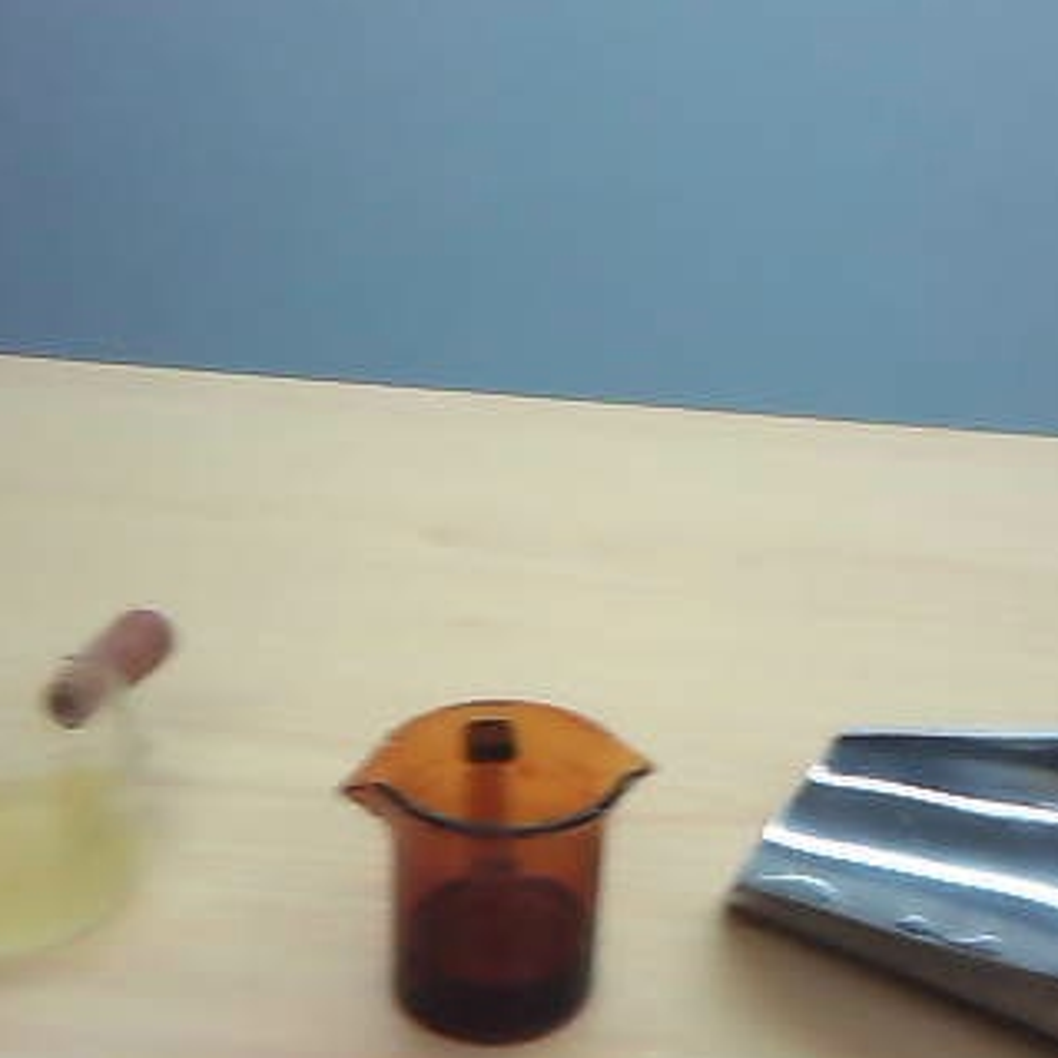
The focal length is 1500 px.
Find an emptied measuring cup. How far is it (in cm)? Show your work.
Location: (495, 791)
Edges: (428, 1026), (518, 700)
Size in pixels = √((518 - 428)² + (1026 - 700)²) = 338 px
Physical size ≈ 7.8 cm
Depth = focal length × physical size / size in pixels = 1500 × 7.8 / 338 = 34.6 cm
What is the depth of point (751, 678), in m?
0.52
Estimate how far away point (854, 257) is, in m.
1.79
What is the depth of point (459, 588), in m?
0.57
